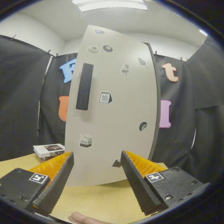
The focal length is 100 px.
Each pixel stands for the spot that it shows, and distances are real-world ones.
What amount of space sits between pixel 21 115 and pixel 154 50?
186.9 centimetres

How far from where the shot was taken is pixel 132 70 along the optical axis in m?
0.343

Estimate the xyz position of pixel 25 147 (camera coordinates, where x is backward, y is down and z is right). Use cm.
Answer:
(-74.9, 43.9, -91.6)

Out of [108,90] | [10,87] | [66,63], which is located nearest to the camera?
[108,90]

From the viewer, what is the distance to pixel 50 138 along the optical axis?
3.019 feet

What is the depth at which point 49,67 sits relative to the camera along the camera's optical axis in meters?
1.061

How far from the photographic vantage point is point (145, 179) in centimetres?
7.2

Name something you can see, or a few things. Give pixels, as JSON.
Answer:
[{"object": "pale wooden table", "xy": [91, 202]}, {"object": "dark vertical handle", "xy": [84, 86]}]

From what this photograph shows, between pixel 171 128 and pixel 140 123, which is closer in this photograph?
pixel 140 123

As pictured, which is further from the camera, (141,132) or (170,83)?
(170,83)

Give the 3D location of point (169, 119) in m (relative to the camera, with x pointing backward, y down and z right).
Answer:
(-0.935, 0.084, 0.600)

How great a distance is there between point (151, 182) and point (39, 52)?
1.523m

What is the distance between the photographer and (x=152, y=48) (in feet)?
3.528

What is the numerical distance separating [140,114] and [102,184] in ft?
1.644

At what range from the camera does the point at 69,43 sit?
1.446 m

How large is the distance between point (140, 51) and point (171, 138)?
966 millimetres

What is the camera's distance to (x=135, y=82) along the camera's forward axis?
1.138 feet

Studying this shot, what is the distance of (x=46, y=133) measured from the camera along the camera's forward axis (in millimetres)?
935
